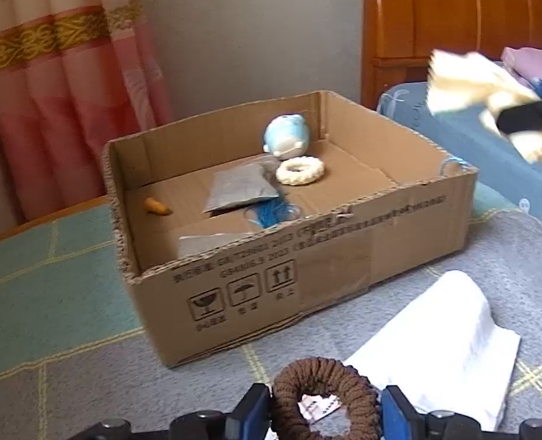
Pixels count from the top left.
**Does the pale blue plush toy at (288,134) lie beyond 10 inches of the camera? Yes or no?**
yes

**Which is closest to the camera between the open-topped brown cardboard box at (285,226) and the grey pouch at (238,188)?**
The open-topped brown cardboard box, it seems.

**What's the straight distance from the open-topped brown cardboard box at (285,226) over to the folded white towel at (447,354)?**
About 12.3 centimetres.

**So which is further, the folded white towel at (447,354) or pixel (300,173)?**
Pixel (300,173) is more distant.

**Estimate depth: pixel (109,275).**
It's roughly 35.8 centimetres from the lens.

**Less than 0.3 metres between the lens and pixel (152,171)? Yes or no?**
no

